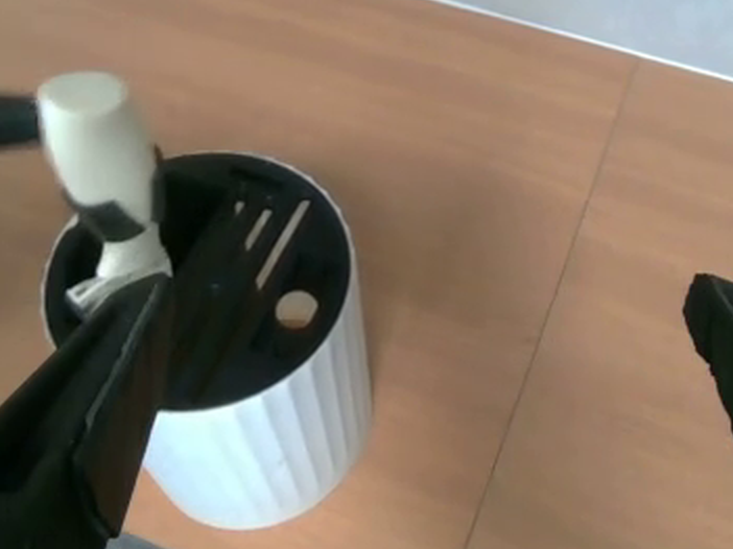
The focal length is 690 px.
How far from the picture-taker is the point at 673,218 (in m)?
0.576

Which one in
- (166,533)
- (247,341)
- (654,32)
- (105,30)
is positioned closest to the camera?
(247,341)

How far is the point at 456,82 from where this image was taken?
2.121 feet

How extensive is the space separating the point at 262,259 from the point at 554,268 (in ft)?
0.998

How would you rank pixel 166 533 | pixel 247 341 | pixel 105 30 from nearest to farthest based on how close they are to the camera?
pixel 247 341, pixel 166 533, pixel 105 30

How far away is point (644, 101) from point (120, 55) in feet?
1.738

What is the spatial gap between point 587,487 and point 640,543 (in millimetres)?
48

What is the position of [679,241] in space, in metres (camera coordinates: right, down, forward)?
(0.264, -0.028, 0.566)

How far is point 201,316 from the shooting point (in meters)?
0.322

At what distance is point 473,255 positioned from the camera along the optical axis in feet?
1.876

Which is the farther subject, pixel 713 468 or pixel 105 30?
pixel 105 30

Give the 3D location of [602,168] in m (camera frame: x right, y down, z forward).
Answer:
(0.209, -0.093, 0.601)

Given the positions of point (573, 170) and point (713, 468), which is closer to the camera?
point (713, 468)

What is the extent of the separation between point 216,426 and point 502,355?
270mm

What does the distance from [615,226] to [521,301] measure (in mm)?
114

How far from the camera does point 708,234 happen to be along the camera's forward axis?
56.7 cm

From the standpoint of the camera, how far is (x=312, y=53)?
0.692 meters

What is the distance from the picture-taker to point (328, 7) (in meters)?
0.703

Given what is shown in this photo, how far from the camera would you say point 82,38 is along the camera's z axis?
0.758 metres

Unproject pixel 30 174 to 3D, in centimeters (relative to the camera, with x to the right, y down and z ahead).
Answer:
(-31.3, -9.3, 64.9)

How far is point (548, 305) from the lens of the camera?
0.541 metres

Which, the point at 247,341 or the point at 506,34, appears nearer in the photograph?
the point at 247,341

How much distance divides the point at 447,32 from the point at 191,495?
1.605 ft
